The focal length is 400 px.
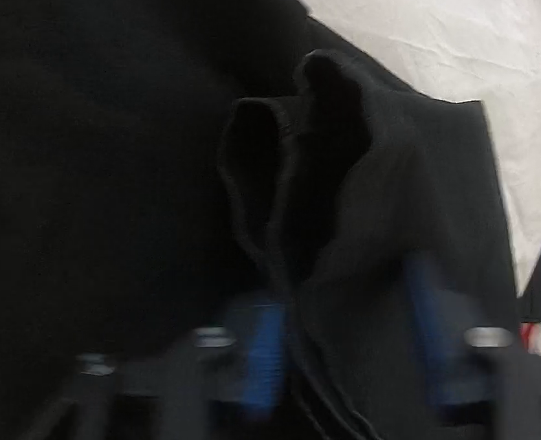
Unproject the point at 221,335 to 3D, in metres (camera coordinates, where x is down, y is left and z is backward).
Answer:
(0.025, 0.011, -0.084)

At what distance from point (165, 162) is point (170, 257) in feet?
0.092

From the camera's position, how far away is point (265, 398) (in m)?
0.068

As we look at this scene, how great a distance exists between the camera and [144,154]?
0.370ft

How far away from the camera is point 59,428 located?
2.32 inches

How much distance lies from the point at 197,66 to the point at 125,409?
100 millimetres

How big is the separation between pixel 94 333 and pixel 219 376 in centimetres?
5.1

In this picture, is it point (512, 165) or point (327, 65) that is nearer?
point (327, 65)

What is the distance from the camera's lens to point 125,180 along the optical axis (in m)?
0.110

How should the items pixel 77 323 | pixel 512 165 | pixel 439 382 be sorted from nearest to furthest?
pixel 439 382 → pixel 77 323 → pixel 512 165

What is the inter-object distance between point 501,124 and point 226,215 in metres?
0.360

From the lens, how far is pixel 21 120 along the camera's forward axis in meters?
0.089

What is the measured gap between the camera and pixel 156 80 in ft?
0.367

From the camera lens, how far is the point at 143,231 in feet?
0.375

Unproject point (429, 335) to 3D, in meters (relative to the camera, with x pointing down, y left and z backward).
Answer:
(0.026, -0.032, -0.078)

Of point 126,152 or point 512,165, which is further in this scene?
point 512,165

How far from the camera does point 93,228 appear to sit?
0.105 metres

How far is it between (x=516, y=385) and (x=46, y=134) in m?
0.121

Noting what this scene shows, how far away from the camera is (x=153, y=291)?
116mm

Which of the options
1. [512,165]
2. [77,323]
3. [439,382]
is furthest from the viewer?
[512,165]

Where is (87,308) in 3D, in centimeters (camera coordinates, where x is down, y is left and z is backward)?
(2.6, 5.3, -10.4)

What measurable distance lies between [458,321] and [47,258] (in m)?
0.103
